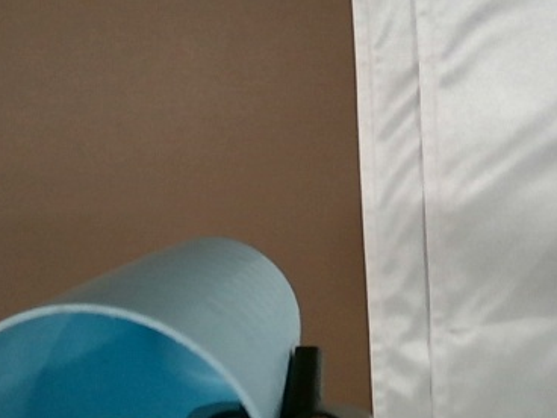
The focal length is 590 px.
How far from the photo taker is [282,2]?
39.4cm

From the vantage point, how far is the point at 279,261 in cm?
42.5

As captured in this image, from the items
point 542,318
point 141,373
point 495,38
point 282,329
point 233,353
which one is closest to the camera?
point 233,353

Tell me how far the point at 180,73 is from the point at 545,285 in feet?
0.965

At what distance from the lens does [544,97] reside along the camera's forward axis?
375 millimetres

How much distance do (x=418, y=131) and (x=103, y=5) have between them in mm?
237

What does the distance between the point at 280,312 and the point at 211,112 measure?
27.1 centimetres

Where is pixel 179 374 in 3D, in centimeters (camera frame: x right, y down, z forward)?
(-3.4, 5.6, 20.8)

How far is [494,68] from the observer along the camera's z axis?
37.7 centimetres

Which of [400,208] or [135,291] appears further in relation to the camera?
[400,208]

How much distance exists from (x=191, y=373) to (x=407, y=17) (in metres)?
0.278

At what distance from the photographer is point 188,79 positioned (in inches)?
16.29

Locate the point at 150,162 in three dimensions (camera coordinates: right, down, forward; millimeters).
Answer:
(-91, -34, 429)

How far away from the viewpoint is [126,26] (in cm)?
41.4

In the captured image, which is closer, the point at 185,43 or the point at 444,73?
the point at 444,73

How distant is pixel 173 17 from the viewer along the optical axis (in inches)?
16.05

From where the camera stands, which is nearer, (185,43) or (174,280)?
(174,280)

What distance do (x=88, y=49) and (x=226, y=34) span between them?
100mm

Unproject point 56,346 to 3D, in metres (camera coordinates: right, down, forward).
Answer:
(-0.061, 0.038, 0.171)

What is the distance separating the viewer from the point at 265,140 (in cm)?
41.2

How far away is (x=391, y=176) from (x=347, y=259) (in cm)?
6.7

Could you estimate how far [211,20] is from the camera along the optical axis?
1.325 ft

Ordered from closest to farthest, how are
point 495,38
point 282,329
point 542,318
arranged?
point 282,329 → point 495,38 → point 542,318
